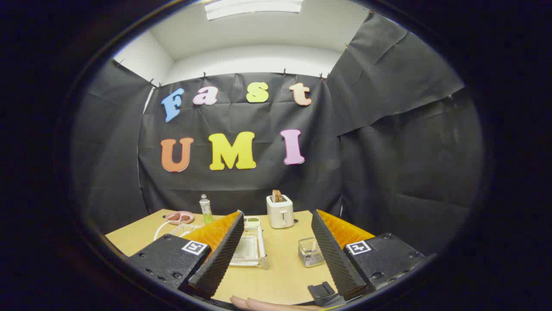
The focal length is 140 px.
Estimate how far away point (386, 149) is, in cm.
59.0
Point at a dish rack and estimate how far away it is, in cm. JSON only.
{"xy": [249, 249], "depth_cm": 42.9}
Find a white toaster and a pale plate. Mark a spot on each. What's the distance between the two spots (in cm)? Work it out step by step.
White toaster: pixel (280, 211), depth ~ 64.6 cm
Pale plate: pixel (179, 217), depth ~ 62.4 cm
Offset in the image plane ~ 65.3 cm
Depth offset = 64.6 - 62.4 = 2.2 cm
Total distance = sqrt(offset in the image plane**2 + depth offset**2) = sqrt(65.3**2 + 2.2**2) = 65.3 cm
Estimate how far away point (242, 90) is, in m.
1.03
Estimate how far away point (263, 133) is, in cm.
103.0
